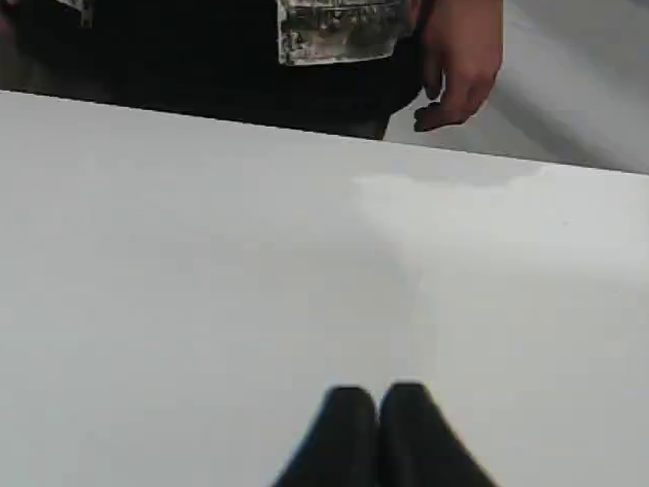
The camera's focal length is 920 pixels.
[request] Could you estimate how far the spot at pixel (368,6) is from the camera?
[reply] It's about 746mm away.
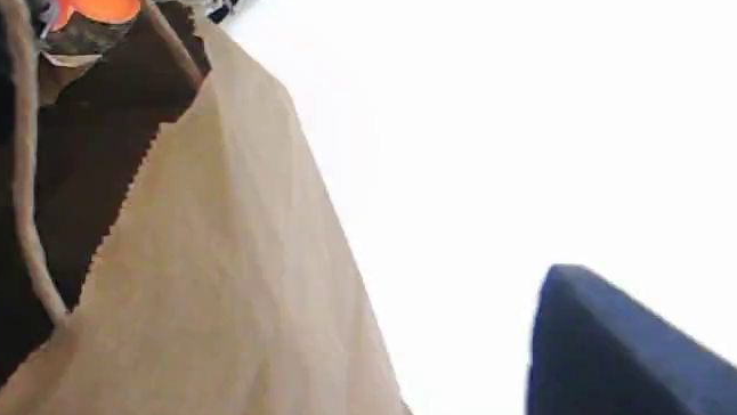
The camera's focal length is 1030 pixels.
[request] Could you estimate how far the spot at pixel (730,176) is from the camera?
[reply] It's about 534mm away.
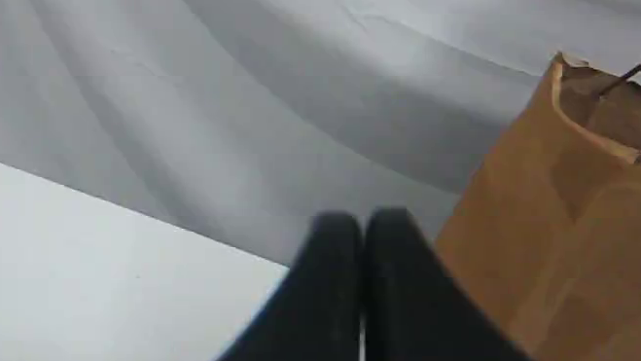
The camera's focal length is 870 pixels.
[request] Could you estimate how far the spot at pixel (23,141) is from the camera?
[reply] It's about 1163mm away.
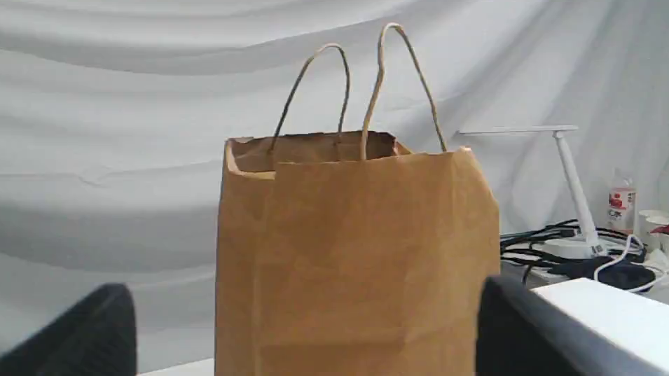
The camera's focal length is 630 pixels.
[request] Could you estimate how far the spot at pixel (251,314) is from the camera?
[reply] It's about 448mm away.
